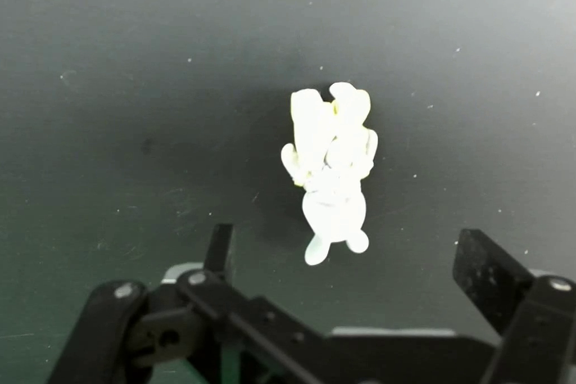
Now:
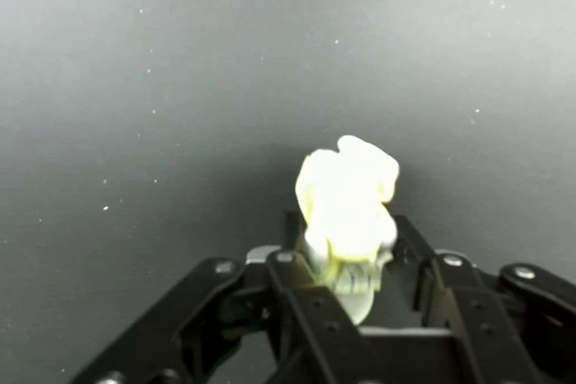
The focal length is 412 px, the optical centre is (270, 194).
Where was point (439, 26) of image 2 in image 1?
out of view
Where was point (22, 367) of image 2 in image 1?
[144, 47]
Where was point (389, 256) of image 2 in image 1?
moved
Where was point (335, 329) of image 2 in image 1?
on the gripper
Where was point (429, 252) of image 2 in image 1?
on the gripper
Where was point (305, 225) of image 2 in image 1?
moved
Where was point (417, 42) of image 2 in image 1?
out of view
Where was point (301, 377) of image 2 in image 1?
on the gripper
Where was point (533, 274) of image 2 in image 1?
on the gripper
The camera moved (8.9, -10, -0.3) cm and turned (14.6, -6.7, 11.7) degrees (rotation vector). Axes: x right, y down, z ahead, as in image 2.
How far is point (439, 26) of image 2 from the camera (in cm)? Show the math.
In image 1: out of view, so can't triangulate
Depth ≈ 17.5 cm
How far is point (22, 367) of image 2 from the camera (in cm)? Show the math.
In image 1: (144, 47)
Lens distortion: small
Without the rotation = (144, 47) rotated by (-14.6, 6.7, -11.7) degrees = (185, 181)
Shift in y = 181 - 367 = -186 px
Pixels from centre = 181 - 194 = -13 px
Depth = (focal length × move down - pixels from centre × move ahead) / shift = (412 × (-10) - (-13) × (-0.3)) / (-186) = (-4120 - 3.9) / (-186) = -4123.9 / (-186) = 22.2 cm
